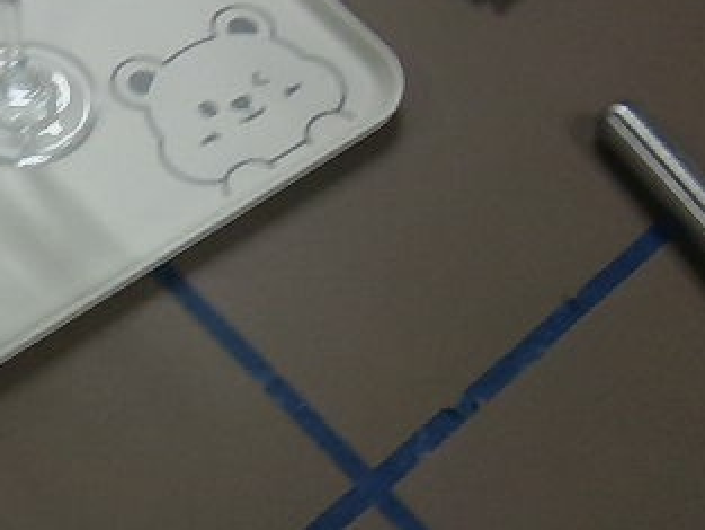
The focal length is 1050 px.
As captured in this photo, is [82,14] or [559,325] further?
[82,14]

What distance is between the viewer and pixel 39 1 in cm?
50.4

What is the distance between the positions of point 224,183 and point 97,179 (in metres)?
0.06

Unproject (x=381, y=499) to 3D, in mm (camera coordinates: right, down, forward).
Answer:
(11, 92, 417)

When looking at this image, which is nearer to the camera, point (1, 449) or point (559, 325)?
point (1, 449)

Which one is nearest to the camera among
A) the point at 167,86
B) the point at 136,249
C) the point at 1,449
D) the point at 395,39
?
the point at 1,449

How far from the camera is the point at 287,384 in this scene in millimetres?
432

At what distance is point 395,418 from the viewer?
1.425 feet

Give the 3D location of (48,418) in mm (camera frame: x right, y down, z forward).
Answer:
(-120, 61, 404)

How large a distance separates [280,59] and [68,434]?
0.21m

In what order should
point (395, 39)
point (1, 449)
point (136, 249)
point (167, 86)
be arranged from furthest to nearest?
point (395, 39)
point (167, 86)
point (136, 249)
point (1, 449)

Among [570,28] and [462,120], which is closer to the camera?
[462,120]

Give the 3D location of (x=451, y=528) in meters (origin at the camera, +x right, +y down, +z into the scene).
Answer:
(0.038, 0.102, 0.417)

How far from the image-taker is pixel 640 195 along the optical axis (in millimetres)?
516

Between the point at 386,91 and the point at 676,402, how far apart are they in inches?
7.54

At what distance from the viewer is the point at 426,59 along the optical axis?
0.53 metres

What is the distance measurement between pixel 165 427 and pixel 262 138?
0.15 meters

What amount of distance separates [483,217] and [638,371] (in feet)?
0.31

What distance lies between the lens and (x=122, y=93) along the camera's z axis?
1.593ft

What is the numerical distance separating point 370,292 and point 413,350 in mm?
32

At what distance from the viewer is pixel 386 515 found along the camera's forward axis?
414mm

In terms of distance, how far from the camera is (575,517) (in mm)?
430

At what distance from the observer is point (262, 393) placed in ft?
1.40
